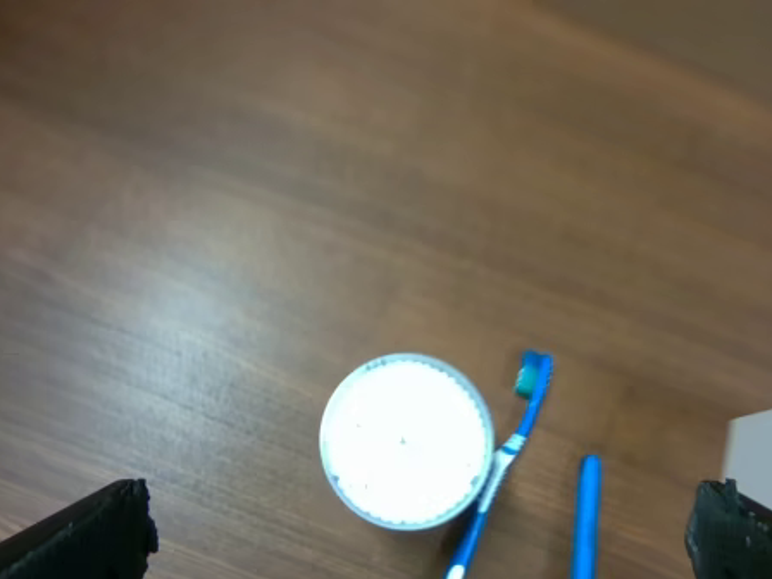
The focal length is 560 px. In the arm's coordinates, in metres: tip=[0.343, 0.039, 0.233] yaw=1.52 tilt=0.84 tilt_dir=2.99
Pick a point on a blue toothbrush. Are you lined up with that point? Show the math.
Blue toothbrush: at (535, 373)
Where the gripper would land if it went straight down: (380, 525)
Gap right in the picture ≈ 0.096 m
Gap up in the picture ≈ 0.093 m
Picture right, in the arm's axes = (cos(yaw), sin(yaw)) = (cos(1.52), sin(1.52)) = (0.051, 0.999)
Picture up, in the arm's axes = (-sin(yaw), cos(yaw)) = (-0.999, 0.051)
Move = gap right × picture right + gap up × picture up = 0.096 × (0.051, 0.999) + 0.093 × (-0.999, 0.051) = (-0.088, 0.101) m
Target = tip + move = (0.343, 0.039) + (-0.088, 0.101) = (0.255, 0.140) m
Length of the move = √((-0.088)² + 0.101²) = 0.134 m
Lined up (within 0.02 m)? 0.134 ≥ 0.02, so no
